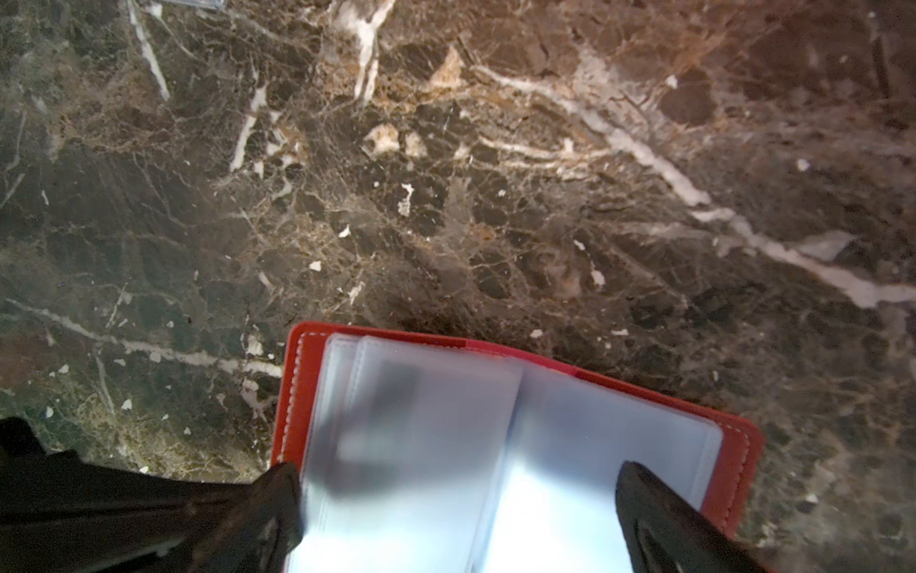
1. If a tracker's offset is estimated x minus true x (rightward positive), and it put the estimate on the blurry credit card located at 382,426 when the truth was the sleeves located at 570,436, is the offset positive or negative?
Negative
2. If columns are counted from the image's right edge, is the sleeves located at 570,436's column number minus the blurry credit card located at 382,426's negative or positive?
Negative
